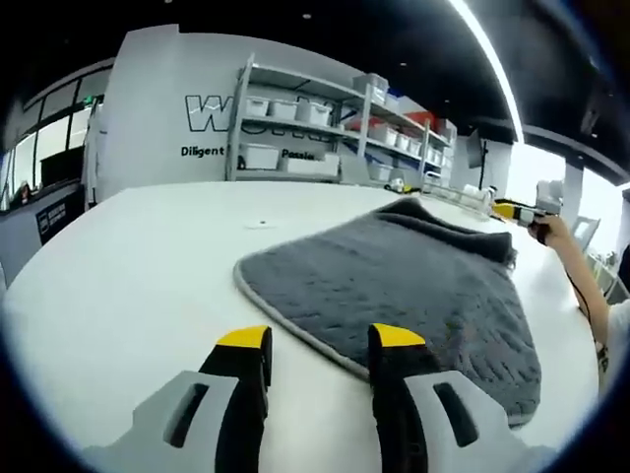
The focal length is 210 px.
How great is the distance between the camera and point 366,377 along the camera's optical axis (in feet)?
0.343

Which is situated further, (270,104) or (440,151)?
(440,151)

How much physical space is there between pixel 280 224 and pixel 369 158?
3.457 meters

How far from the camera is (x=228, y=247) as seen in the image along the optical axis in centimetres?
25.3

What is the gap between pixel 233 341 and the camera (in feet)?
0.291

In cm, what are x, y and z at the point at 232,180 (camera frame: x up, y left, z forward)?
(53.7, 84.4, 187.7)

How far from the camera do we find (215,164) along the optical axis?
216.2 cm

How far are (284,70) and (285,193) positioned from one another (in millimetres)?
1841

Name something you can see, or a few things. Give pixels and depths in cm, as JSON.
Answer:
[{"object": "dark grey towel", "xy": [394, 286], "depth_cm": 20.4}, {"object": "white table", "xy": [148, 286], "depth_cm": 14.6}]

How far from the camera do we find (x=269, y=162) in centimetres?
218.0

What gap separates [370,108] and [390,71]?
989 mm

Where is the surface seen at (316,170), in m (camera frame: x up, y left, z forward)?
(0.782, 0.026, 2.444)

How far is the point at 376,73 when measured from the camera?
2711 millimetres

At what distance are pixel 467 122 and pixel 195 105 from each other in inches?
238.51

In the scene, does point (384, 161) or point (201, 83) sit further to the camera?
point (384, 161)

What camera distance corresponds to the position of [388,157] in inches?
143.93

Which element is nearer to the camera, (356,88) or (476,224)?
(476,224)

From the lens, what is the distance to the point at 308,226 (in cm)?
37.3
